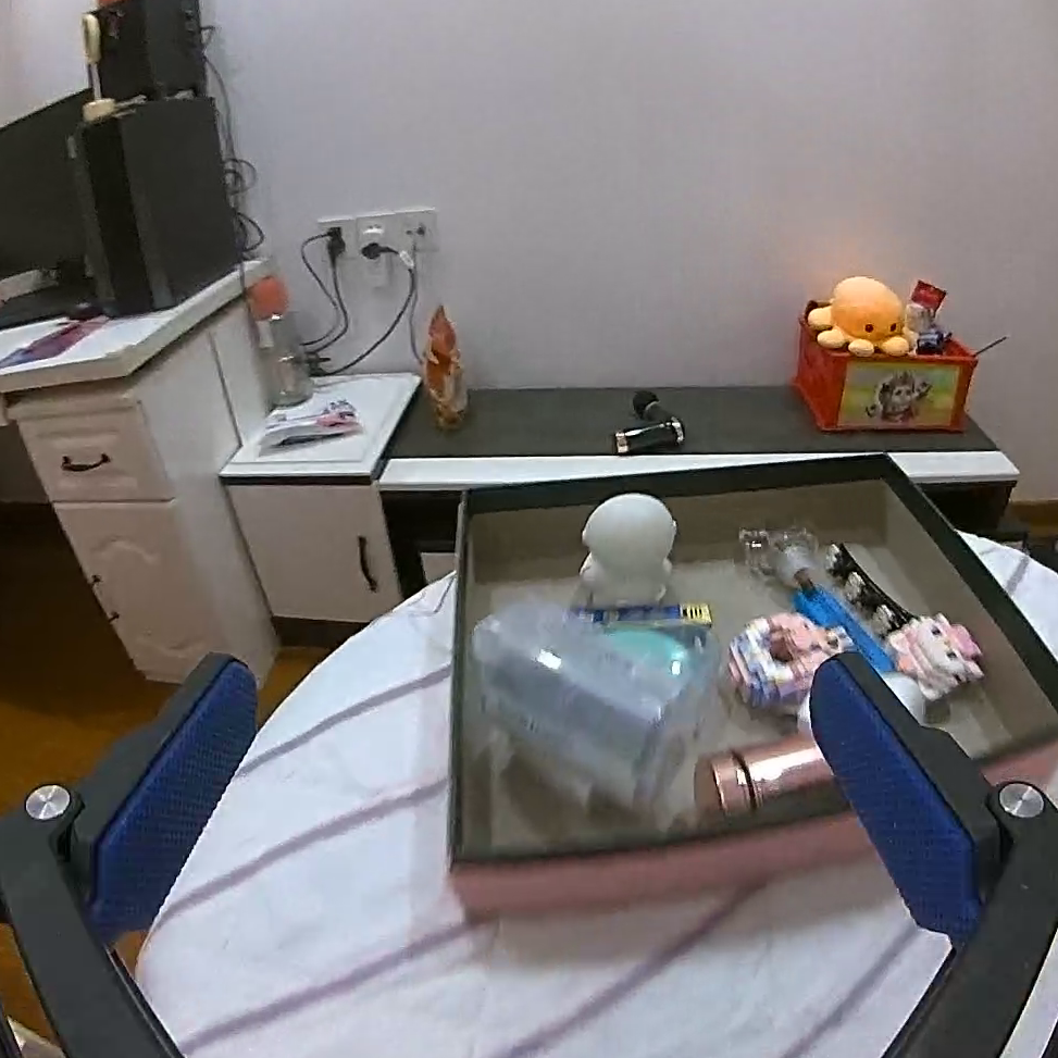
**Question:** One statement says the dark-rimmed pink box at (x=1015, y=627) is right of the image centre; another says it is left. Which should be accepted, the second or the first?
**Answer:** The first.

**Question:** After a vertical flip (top swapped with bottom), which half of the image would the part of the orange toy box at (x=882, y=380) be in, left or right?
**Answer:** Right.

